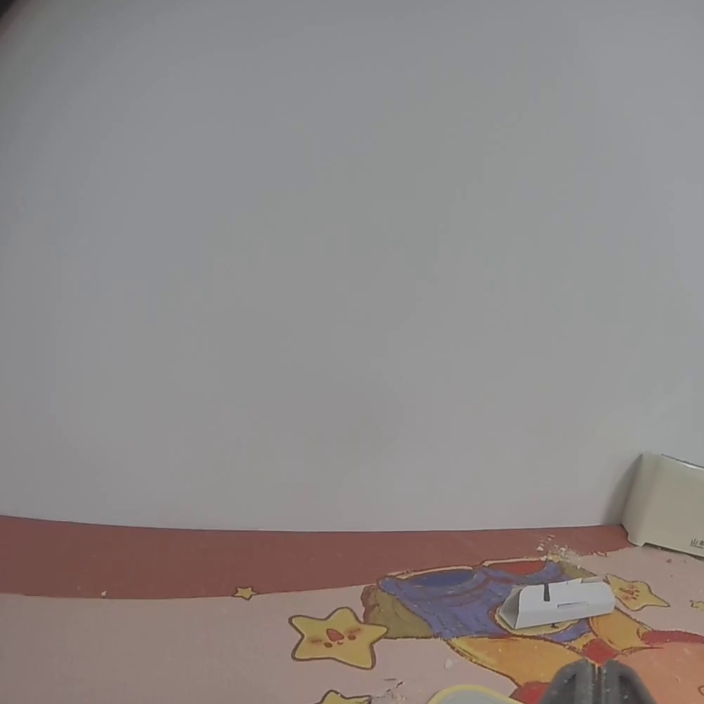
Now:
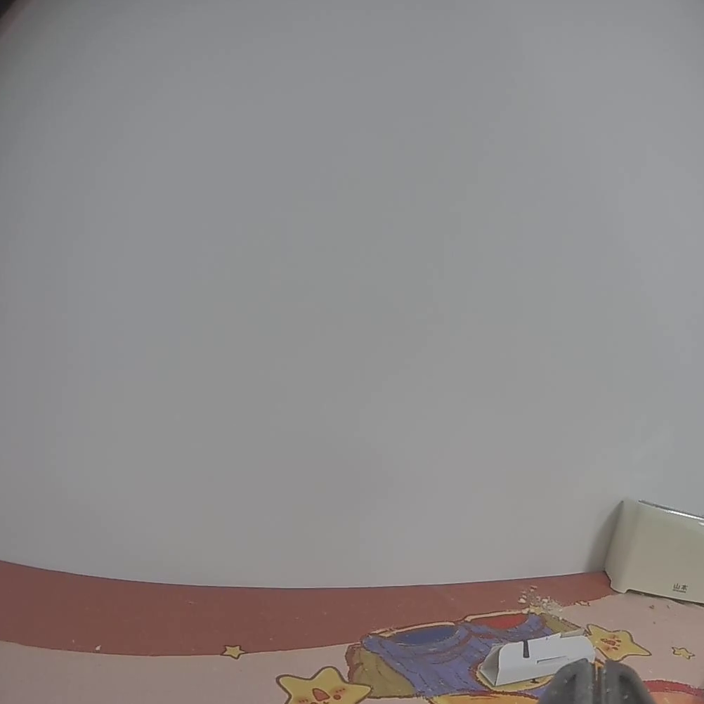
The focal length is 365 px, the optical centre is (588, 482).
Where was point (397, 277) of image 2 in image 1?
[417, 213]
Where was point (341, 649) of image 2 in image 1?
[356, 590]
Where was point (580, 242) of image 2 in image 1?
[606, 186]
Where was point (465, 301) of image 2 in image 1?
[487, 240]
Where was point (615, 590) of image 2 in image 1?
[632, 543]
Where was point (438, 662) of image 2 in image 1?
[455, 605]
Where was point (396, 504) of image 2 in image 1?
[414, 446]
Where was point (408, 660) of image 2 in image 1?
[425, 601]
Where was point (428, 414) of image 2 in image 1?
[448, 355]
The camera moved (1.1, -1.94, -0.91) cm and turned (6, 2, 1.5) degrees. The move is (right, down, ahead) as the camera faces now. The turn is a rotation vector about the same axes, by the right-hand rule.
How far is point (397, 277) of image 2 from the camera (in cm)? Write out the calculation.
In image 1: (417, 213)
Lens distortion: too large to triangulate
Depth ≈ 31.7 cm
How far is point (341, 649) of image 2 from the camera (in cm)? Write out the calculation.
In image 1: (356, 590)
Lens distortion: too large to triangulate
Depth ≈ 24.4 cm
